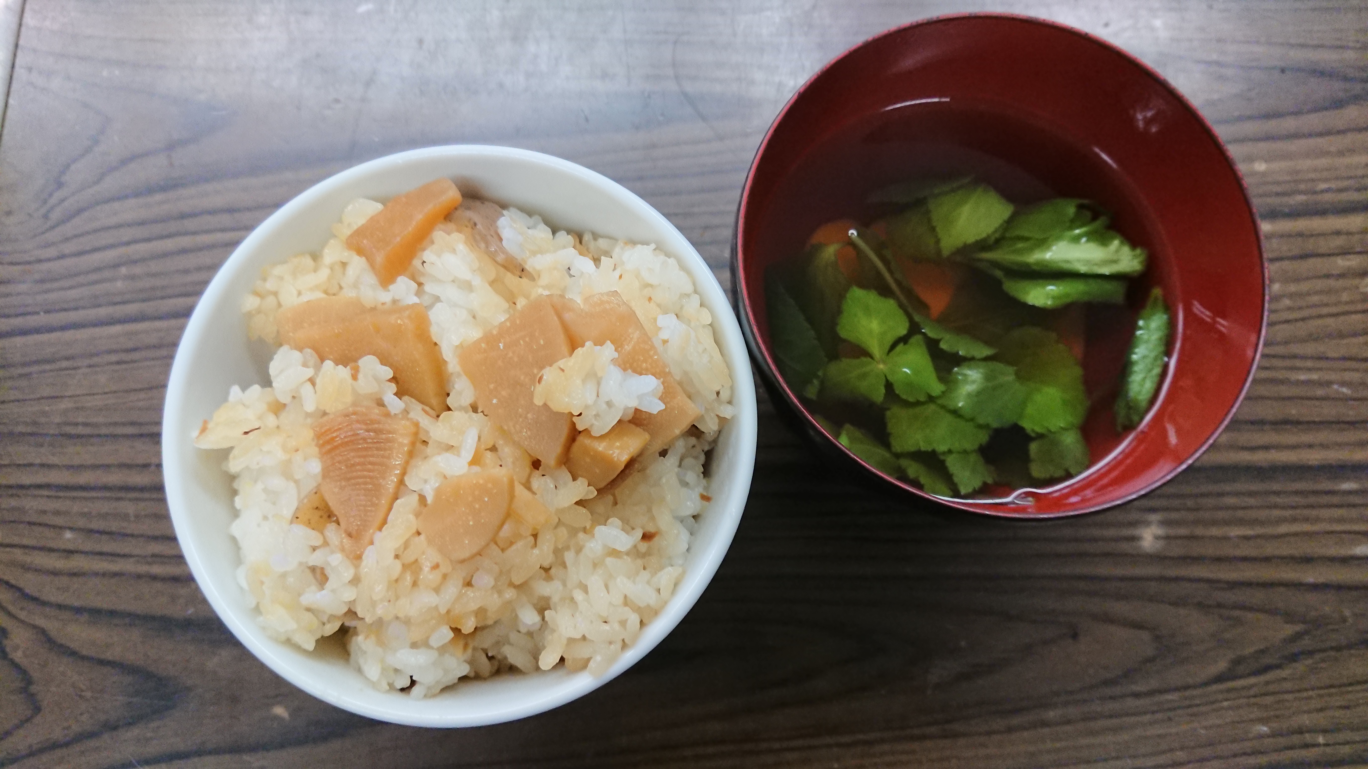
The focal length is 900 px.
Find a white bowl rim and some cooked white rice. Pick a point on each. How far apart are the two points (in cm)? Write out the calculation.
White bowl rim: pixel (568, 683), depth ≈ 16.9 cm
Cooked white rice: pixel (524, 565), depth ≈ 16.9 cm
Offset in the image plane ≈ 2.3 cm
Depth offset = 16.9 − 16.9 = 0.0 cm
Total distance = √(offset in the image plane² + depth offset²) = √(2.3² + 0.0²) = 2.3 cm
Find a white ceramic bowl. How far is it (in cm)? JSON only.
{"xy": [248, 363], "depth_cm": 19.4}
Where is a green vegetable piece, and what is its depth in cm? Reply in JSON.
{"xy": [1070, 253], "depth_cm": 21.5}
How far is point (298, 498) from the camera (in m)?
0.178
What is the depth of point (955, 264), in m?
0.219
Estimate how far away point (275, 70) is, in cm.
24.8
